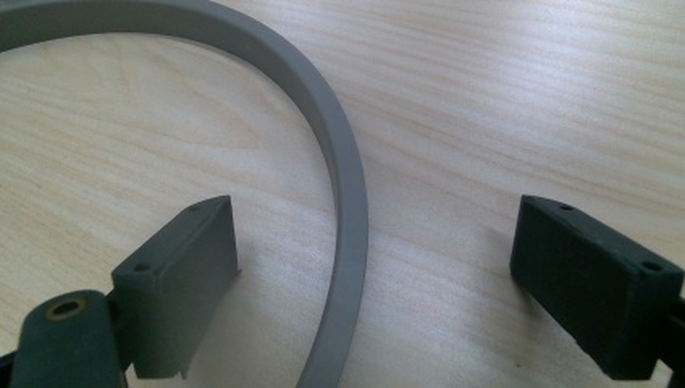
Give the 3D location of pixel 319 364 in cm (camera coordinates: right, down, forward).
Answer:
(-0.5, 3.7, 7.6)

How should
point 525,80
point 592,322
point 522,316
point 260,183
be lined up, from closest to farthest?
point 592,322
point 522,316
point 260,183
point 525,80

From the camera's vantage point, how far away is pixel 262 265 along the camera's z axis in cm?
10.2

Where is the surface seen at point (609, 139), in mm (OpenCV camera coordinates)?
(94, -19, 122)

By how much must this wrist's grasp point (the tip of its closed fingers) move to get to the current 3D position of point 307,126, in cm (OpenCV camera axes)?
(-2.1, -3.0, 1.4)

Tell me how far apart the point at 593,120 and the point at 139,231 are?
160 mm

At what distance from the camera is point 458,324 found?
0.308 ft

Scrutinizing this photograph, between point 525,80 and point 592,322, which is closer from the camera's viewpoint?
point 592,322

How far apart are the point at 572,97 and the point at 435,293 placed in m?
0.095

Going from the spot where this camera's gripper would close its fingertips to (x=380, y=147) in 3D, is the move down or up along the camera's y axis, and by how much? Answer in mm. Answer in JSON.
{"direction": "up", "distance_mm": 22}

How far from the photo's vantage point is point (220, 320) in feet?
0.312

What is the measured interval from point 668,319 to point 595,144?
0.083m

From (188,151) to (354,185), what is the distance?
0.064 m

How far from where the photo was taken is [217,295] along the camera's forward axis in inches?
3.12

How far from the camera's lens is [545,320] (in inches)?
3.70

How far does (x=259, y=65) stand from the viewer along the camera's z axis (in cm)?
13.9

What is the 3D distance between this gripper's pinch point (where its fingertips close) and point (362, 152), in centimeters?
2.2

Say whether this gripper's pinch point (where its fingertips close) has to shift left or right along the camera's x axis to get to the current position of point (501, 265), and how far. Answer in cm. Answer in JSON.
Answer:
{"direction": "right", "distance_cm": 3.7}

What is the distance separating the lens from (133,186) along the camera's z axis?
116 mm

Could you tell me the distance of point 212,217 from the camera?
0.248ft

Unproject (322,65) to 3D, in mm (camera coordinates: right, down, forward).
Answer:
(-8, -52, 142)

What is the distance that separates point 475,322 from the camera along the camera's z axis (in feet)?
0.309

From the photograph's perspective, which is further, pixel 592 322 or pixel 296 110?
pixel 296 110

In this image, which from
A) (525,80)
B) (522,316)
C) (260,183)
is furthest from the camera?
(525,80)

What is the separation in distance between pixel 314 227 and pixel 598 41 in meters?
0.144

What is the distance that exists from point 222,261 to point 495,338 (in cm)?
7.3
